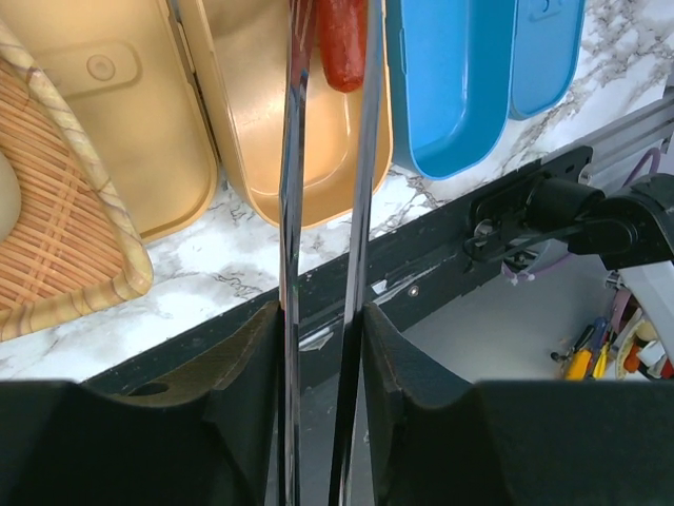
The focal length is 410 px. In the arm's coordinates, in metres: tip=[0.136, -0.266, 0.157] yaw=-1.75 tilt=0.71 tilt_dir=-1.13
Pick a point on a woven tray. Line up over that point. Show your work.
Woven tray: pixel (74, 255)
Going straight down, the gripper lands at: (321, 310)
Error right in the picture ≈ -0.070 m
Error up in the picture ≈ -0.001 m
Picture right, in the arm's axes = (cos(yaw), sin(yaw)) = (cos(-1.75), sin(-1.75)) = (-0.178, -0.984)
Picture up, in the arm's axes = (-sin(yaw), cos(yaw)) = (0.984, -0.178)
Move = error right * picture right + error up * picture up = -0.070 * (-0.178, -0.984) + (-0.001) * (0.984, -0.178) = (0.011, 0.069) m
Goal = tip + move = (0.136, -0.266) + (0.011, 0.069) = (0.147, -0.197) m
Length of the move = sqrt(0.011^2 + 0.069^2) = 0.070 m
Lined up before the move (within 0.02 m)? 0.070 >= 0.02, so no
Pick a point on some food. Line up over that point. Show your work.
Food: pixel (342, 18)
Going straight down, the gripper lands at: (321, 310)
Error right in the picture ≈ 0.088 m
Error up in the picture ≈ 0.097 m
Picture right, in the arm's axes = (cos(yaw), sin(yaw)) = (cos(-1.75), sin(-1.75)) = (-0.178, -0.984)
Picture up, in the arm's axes = (-sin(yaw), cos(yaw)) = (0.984, -0.178)
Move = error right * picture right + error up * picture up = 0.088 * (-0.178, -0.984) + 0.097 * (0.984, -0.178) = (0.080, -0.104) m
Goal = tip + move = (0.136, -0.266) + (0.080, -0.104) = (0.216, -0.370) m
Length of the move = sqrt(0.080^2 + (-0.104)^2) = 0.131 m
Lined up before the move (within 0.02 m)? 0.131 >= 0.02, so no
